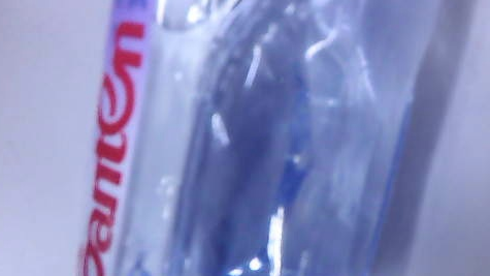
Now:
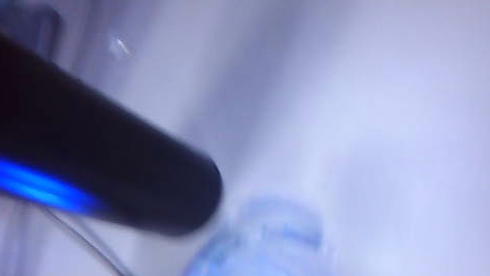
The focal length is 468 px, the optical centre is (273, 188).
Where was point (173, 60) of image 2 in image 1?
out of view
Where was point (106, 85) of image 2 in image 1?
out of view
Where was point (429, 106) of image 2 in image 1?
out of view
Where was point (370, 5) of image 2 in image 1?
out of view
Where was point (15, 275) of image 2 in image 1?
out of view
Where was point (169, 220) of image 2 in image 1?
out of view
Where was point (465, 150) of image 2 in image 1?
out of view
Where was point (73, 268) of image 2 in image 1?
out of view
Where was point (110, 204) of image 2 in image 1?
out of view
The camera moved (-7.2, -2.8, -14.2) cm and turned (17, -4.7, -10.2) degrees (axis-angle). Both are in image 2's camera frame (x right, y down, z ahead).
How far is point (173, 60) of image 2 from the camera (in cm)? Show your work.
Same point in image 1: out of view, so can't triangulate
Depth ≈ 36.3 cm
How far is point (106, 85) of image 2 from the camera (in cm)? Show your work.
Same point in image 1: out of view, so can't triangulate
Depth ≈ 38.6 cm
